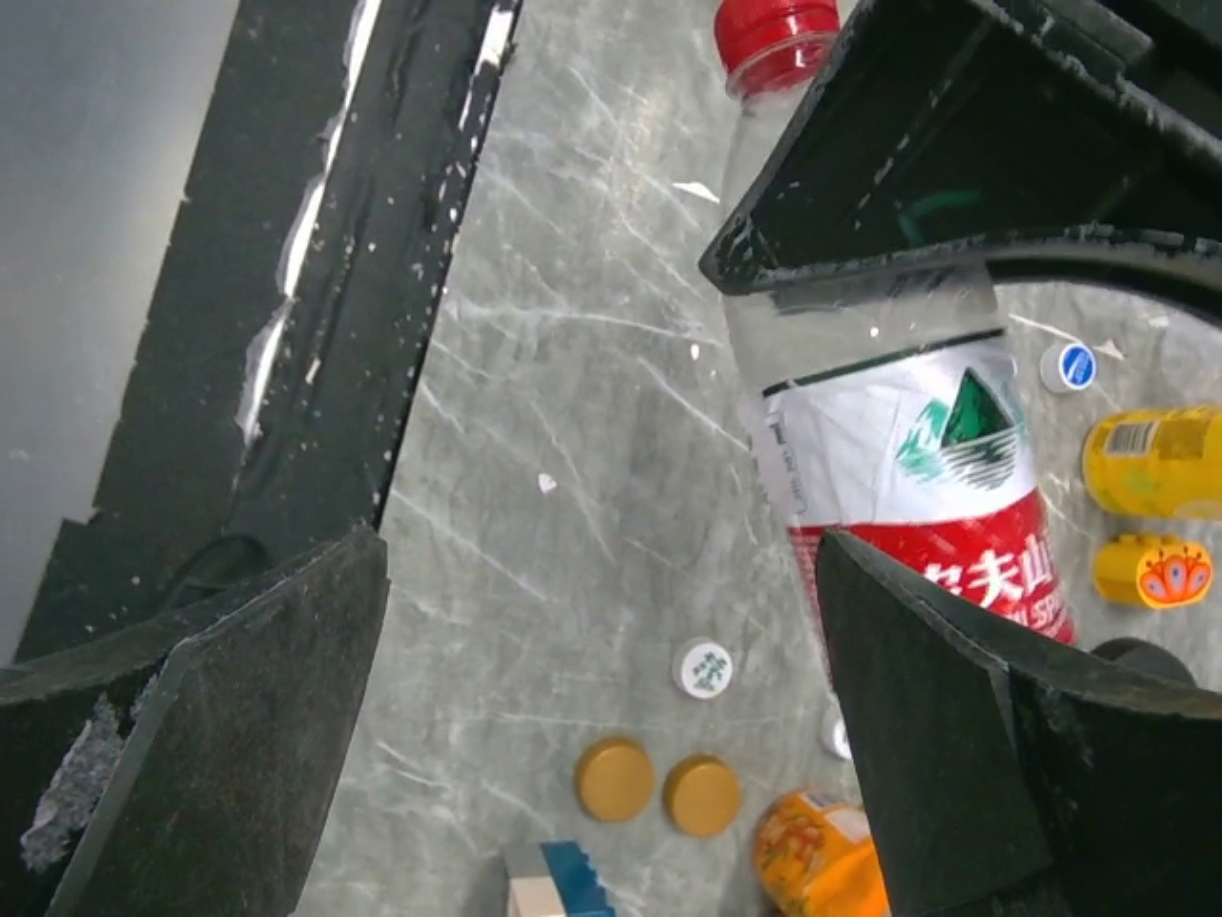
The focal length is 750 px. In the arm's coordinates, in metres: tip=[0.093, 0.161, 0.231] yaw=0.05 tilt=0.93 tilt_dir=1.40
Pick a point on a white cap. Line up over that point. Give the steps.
White cap: pixel (701, 667)
Where the gripper would land: (488, 503)
Offset right in the image ≈ 0.108 m
Offset up in the image ≈ -0.085 m
Image right, in the arm's axes = (cos(yaw), sin(yaw)) = (cos(0.05), sin(0.05)) = (0.999, 0.050)
Image up, in the arm's axes = (-sin(yaw), cos(yaw)) = (-0.050, 0.999)
Move = offset right * image right + offset up * image up = 0.108 * (0.999, 0.050) + (-0.085) * (-0.050, 0.999) = (0.112, -0.080) m
Goal = tip + move = (0.093, 0.161) + (0.112, -0.080) = (0.205, 0.081) m
Length of the move = sqrt(0.112^2 + (-0.080)^2) = 0.138 m
Lined up to begin with (within 0.02 m)? 0.138 >= 0.02, so no
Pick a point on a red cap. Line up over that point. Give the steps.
Red cap: pixel (749, 27)
Where the gripper would land: (488, 503)
Offset right in the image ≈ 0.043 m
Offset up in the image ≈ 0.124 m
Image right, in the arm's axes = (cos(yaw), sin(yaw)) = (cos(0.05), sin(0.05)) = (0.999, 0.050)
Image up, in the arm's axes = (-sin(yaw), cos(yaw)) = (-0.050, 0.999)
Move = offset right * image right + offset up * image up = 0.043 * (0.999, 0.050) + 0.124 * (-0.050, 0.999) = (0.037, 0.126) m
Goal = tip + move = (0.093, 0.161) + (0.037, 0.126) = (0.130, 0.287) m
Length of the move = sqrt(0.037^2 + 0.126^2) = 0.131 m
Lined up to begin with (within 0.02 m)? 0.131 >= 0.02, so no
